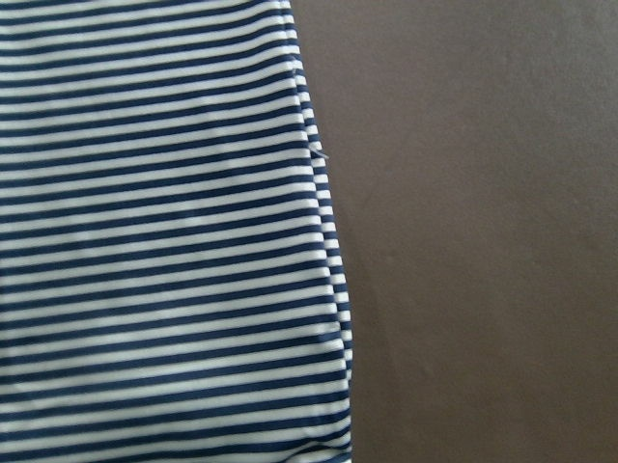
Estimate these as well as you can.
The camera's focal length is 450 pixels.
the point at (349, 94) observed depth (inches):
7
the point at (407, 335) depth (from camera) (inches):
6
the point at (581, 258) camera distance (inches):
7
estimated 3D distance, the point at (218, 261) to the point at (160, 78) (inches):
3
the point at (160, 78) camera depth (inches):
7
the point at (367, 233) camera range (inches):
7
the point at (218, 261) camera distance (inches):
6
